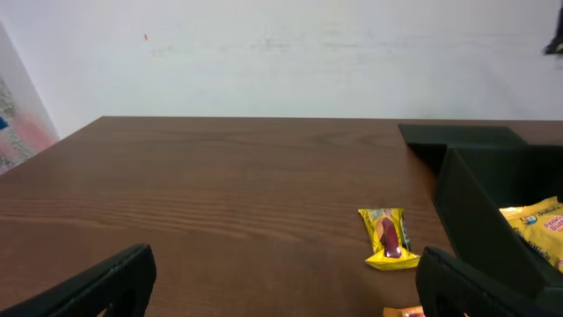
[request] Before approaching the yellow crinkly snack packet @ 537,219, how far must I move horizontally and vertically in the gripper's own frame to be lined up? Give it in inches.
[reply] In the gripper frame, pointing the fingers straight at the yellow crinkly snack packet @ 537,219 calls for a shift of 10.0 in to the right and 4.2 in down.
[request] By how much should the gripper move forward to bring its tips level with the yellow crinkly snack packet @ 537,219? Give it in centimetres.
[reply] The fingertips would draw level with the yellow crinkly snack packet @ 537,219 after a forward move of 15.8 cm.
